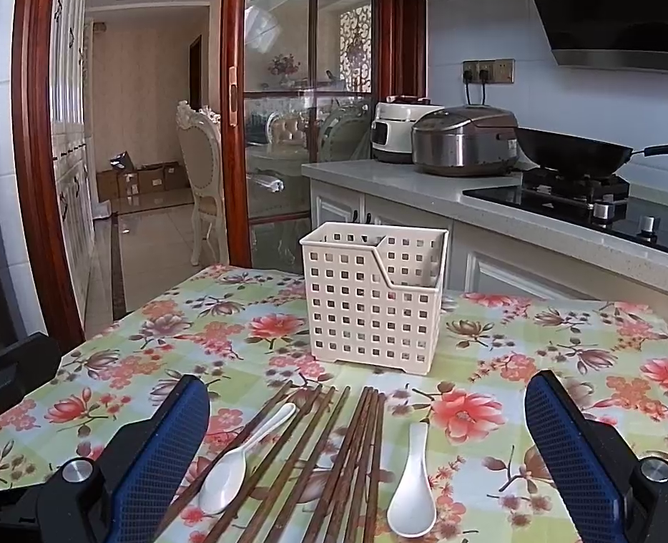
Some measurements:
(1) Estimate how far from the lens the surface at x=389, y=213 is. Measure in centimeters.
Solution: 120.3 centimeters.
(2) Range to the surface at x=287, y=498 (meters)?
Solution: 0.323 meters.
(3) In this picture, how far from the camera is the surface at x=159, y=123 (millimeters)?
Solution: 5586 millimeters.
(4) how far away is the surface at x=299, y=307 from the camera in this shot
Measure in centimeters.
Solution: 66.5 centimeters.
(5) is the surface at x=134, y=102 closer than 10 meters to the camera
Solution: Yes.
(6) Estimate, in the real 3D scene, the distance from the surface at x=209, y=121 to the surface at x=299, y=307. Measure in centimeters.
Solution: 207.8 centimeters.
